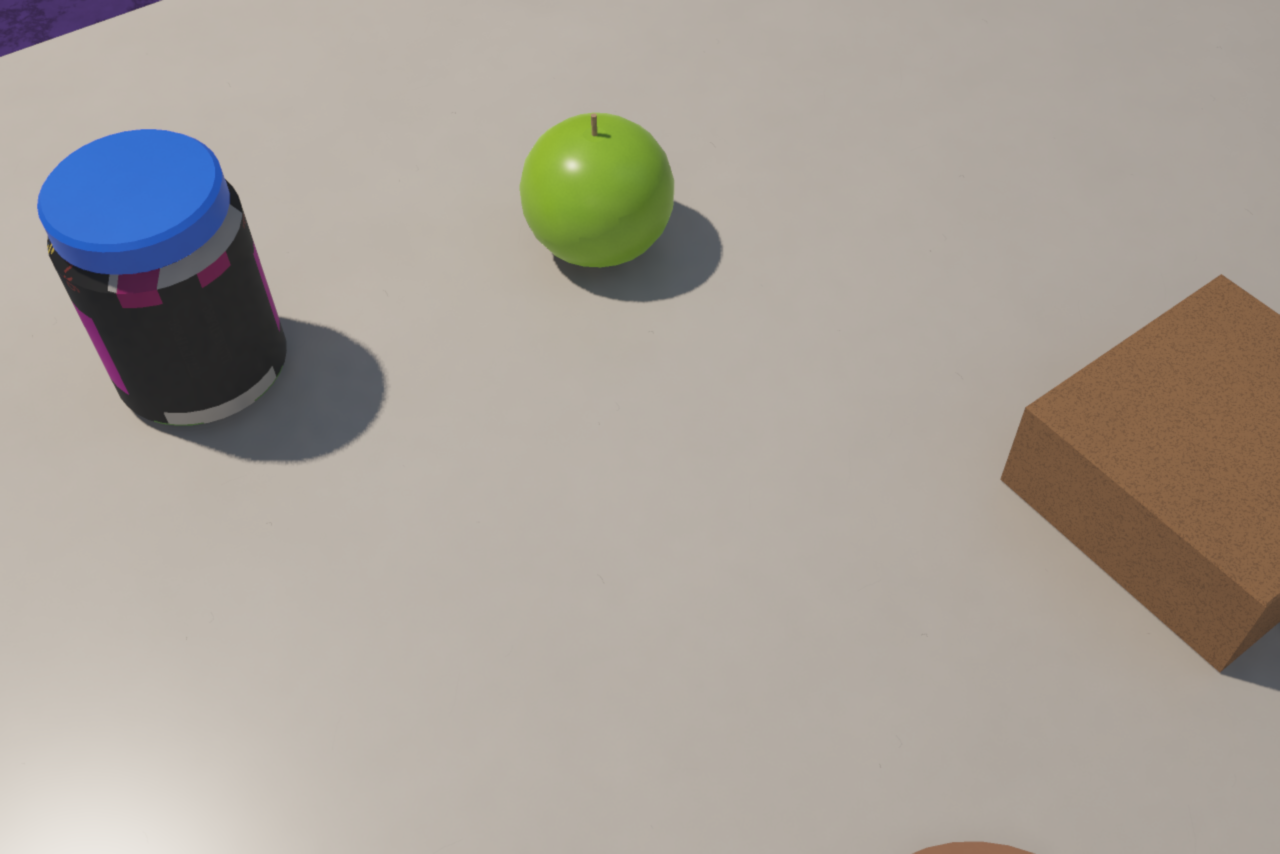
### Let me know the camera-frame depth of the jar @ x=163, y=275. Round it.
Around 48 cm

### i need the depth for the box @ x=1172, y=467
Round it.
Around 47 cm

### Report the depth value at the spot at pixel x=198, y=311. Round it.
Around 49 cm

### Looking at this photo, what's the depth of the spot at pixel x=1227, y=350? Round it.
Around 50 cm

